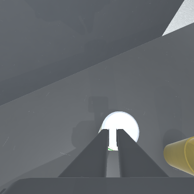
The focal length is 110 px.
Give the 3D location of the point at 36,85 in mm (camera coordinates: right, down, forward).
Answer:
(-255, -48, 515)

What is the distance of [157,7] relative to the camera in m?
0.536

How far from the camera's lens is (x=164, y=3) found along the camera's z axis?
542 millimetres

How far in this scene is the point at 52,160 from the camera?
253 millimetres

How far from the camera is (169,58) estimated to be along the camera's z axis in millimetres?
434

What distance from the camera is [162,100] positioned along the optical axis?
1.110 feet

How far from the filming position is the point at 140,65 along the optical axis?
1.324 ft

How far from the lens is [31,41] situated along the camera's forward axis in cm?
36.7

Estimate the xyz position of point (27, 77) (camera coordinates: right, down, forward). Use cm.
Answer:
(-25.9, -7.2, 45.9)

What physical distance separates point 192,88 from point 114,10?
42.8cm

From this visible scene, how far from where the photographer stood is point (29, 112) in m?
0.303

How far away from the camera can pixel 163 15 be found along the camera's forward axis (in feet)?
1.994

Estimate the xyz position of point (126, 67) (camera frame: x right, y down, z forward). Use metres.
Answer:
(0.115, -0.108, 0.394)
